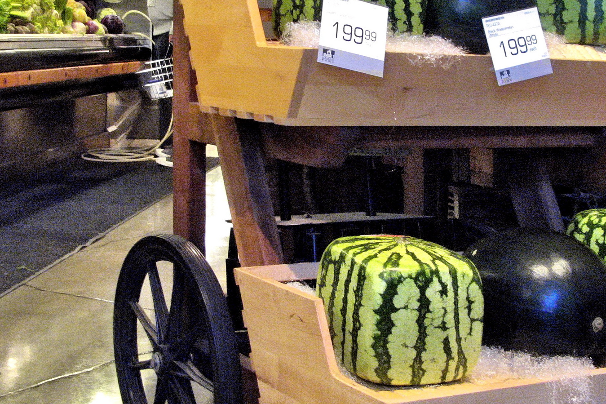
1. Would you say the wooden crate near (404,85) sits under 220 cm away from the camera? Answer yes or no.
Yes.
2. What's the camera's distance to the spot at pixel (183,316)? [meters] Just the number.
1.662
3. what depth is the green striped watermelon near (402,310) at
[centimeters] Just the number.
128.7
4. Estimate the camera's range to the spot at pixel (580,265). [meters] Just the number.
1.444
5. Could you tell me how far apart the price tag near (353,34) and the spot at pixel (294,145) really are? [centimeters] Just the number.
24.9
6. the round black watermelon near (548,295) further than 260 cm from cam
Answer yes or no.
No.
